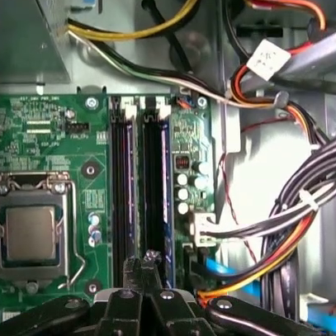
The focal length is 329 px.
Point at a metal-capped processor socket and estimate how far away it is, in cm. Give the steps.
Position in the image: (31, 234)
Edges: (30, 206), (30, 263)
Apparent size = 263 - 206 = 57 px
Actual size ≈ 3.5 cm
Depth = focal length * actual size / apparent size = 329 * 3.5 / 57 = 20.2 cm
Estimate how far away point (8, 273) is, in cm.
20.1
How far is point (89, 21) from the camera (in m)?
0.227
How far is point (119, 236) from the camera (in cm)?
21.0
